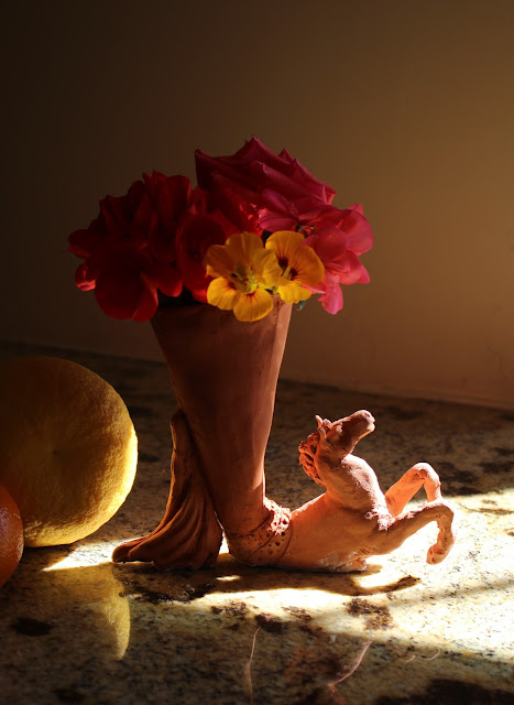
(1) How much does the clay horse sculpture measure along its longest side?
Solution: About 20.7 cm.
